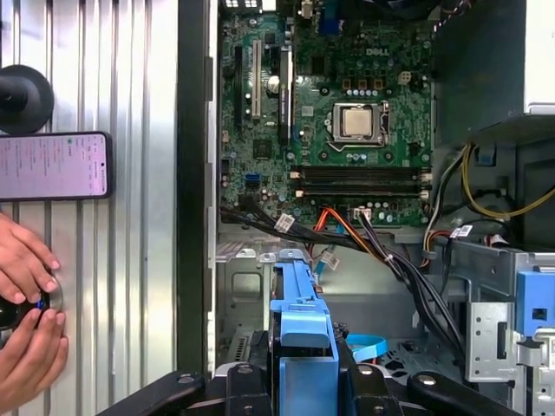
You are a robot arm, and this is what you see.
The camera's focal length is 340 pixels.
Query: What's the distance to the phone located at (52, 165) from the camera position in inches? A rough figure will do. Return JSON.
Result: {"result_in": 16}
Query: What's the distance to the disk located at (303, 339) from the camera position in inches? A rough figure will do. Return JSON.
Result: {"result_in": 5}
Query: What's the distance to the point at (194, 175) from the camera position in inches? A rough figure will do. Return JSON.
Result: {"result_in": 9}
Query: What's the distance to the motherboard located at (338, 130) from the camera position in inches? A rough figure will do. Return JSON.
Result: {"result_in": 15}
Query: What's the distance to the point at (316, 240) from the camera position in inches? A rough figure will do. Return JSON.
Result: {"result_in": 13}
